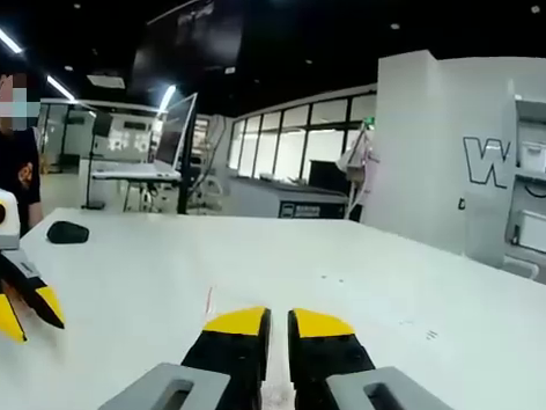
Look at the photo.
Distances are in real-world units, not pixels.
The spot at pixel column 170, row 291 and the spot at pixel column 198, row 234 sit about 0.30 m from each other.
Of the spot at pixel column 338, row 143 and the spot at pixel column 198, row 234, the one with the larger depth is the spot at pixel column 338, row 143.
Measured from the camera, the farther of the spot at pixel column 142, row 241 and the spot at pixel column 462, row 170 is the spot at pixel column 462, row 170.
